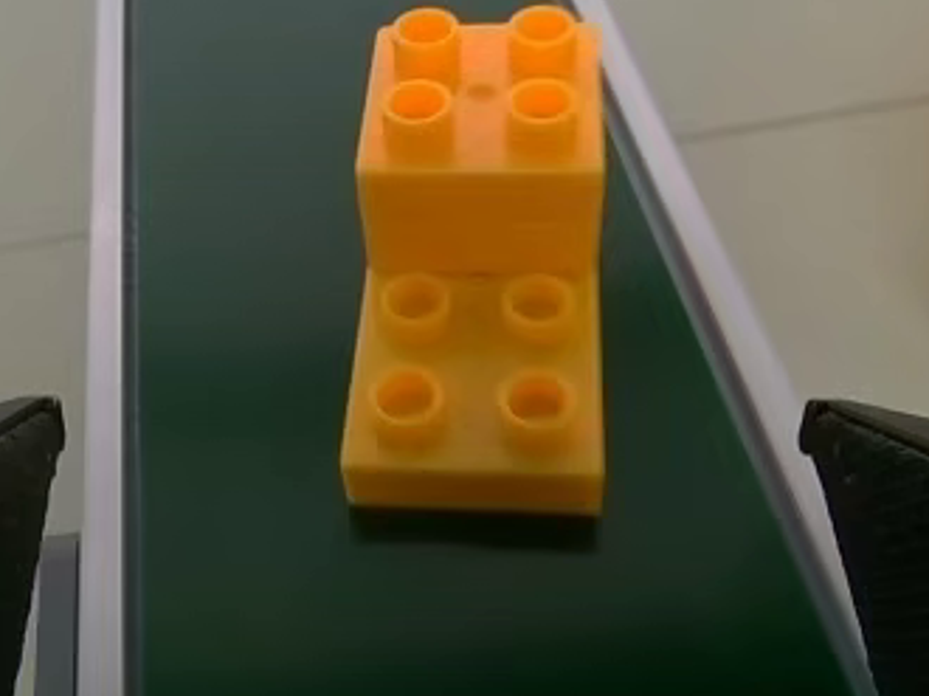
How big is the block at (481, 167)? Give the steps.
Real size ≈ 3.0 cm
Endpoints: (481, 26), (481, 271)
Apparent size = 271 − 26 = 245 px
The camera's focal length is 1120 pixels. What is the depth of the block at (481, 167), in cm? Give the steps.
Depth = focal length × real size ÷ apparent size = 1120 × 3.0 ÷ 245 = 13.7 cm
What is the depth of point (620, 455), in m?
0.136
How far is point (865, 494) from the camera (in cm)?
9.3
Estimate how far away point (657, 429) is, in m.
0.138
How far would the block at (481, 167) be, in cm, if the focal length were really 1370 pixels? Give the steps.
Depth = focal length × real size ÷ apparent size = 1370 × 3.0 ÷ 245 = 16.8 cm
